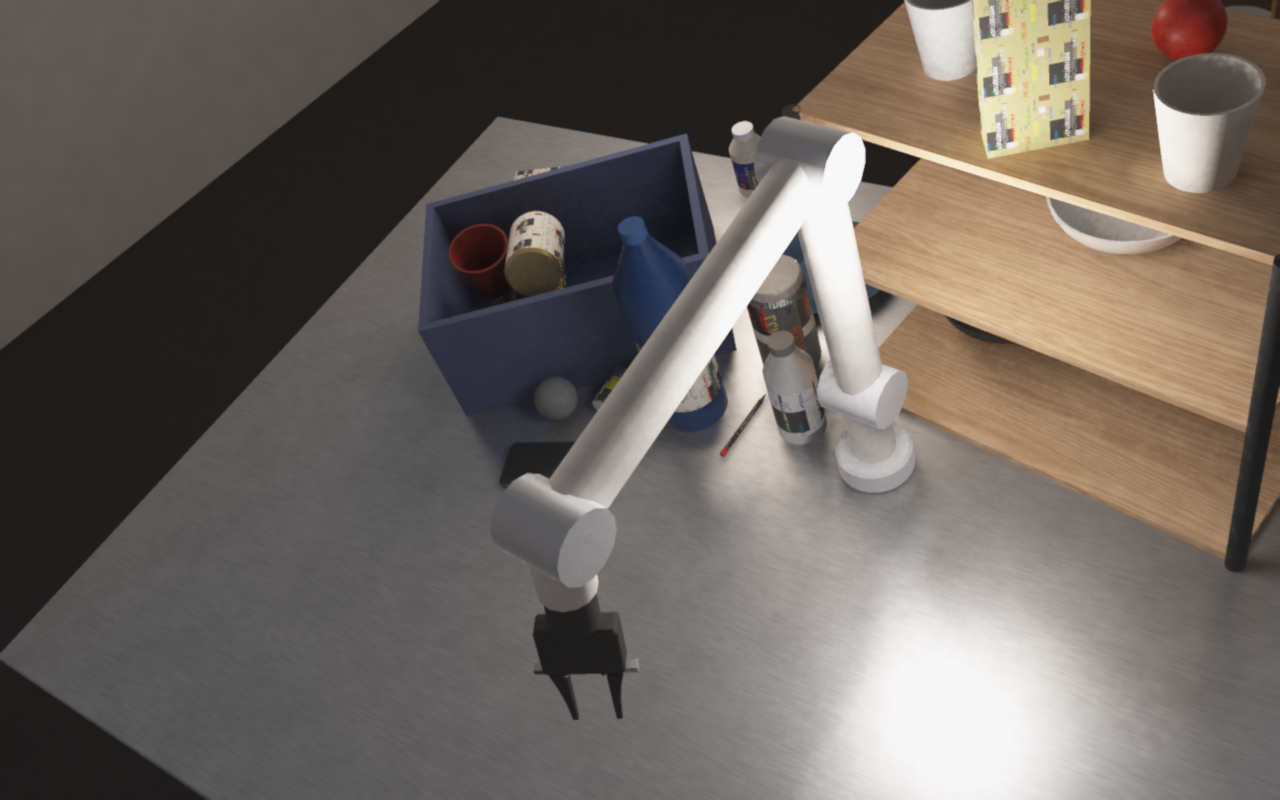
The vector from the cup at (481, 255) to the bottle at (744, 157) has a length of 0.40 m.
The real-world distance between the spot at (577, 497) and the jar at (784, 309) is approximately 0.59 m.
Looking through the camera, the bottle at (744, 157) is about 1.75 m away.
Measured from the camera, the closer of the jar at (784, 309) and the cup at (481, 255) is the jar.
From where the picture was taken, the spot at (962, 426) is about 1.42 m away.
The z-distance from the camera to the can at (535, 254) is 1.55 m.
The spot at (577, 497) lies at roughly 0.95 m from the camera.
